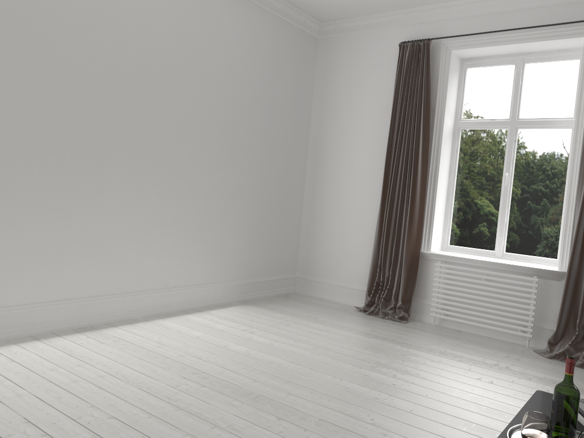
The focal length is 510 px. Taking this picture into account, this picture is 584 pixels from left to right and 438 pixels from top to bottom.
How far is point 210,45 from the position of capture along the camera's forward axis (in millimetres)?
4426

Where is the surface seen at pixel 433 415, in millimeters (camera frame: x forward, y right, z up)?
(2679, 751, -1041)

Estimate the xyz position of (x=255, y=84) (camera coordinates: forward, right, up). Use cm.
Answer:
(494, -36, 131)

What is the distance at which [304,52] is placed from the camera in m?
5.52

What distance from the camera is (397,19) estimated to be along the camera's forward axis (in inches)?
201

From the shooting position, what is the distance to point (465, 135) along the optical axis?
5.05m

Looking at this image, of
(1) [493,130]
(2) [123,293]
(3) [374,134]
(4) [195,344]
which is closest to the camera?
(4) [195,344]

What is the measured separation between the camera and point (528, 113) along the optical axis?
15.4 ft

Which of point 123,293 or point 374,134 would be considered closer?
point 123,293

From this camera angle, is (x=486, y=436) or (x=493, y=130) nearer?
(x=486, y=436)

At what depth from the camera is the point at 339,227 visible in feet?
18.0

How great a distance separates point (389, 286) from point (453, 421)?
238cm

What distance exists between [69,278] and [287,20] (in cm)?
333

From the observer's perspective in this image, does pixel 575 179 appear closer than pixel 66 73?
No

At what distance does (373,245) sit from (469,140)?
1410 mm

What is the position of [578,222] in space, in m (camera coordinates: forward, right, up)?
(3.99, 2.26, -0.02)

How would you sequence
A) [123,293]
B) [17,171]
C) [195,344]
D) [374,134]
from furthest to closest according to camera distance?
[374,134], [123,293], [195,344], [17,171]

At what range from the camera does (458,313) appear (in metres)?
4.59

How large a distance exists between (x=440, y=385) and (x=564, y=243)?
191 centimetres

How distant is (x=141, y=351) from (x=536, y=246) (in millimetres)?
3546

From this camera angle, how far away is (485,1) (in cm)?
456

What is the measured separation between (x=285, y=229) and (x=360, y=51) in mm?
2062

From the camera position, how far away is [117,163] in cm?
381
